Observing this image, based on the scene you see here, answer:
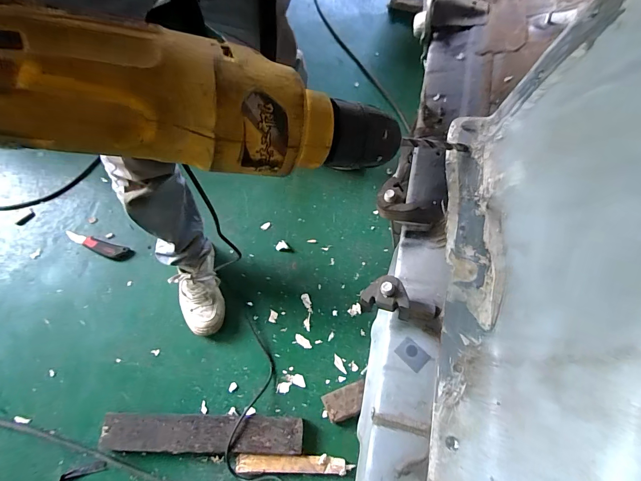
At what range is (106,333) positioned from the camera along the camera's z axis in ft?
3.03

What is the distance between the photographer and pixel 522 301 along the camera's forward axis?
0.594 ft

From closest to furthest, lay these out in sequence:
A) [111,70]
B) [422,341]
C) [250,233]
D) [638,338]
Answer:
[638,338]
[111,70]
[422,341]
[250,233]

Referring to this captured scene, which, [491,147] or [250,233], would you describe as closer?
[491,147]

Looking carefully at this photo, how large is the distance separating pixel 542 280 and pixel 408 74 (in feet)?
4.23

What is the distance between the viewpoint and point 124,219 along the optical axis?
1022mm

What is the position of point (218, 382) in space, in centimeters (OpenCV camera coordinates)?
(-25.6, 35.6, 86.5)

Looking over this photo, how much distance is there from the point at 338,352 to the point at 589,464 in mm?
791

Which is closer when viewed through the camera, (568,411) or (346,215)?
(568,411)

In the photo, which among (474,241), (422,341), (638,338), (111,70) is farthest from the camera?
(422,341)

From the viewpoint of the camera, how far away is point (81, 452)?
81.9cm

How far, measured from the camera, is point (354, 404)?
0.81 metres

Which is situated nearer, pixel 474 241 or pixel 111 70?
pixel 111 70

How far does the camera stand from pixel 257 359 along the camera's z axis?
883 mm

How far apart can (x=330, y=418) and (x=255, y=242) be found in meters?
0.49

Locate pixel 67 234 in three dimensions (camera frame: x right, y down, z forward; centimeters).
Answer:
(-74.6, -1.6, 101.5)

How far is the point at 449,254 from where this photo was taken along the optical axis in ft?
0.73

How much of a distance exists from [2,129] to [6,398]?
108.1cm

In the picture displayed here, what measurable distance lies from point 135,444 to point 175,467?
0.11 m

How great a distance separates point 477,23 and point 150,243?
946 millimetres

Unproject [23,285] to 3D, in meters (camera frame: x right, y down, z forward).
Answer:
(-0.840, 0.126, 0.973)

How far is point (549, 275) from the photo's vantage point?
0.17m

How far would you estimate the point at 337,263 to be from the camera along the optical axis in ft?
3.20
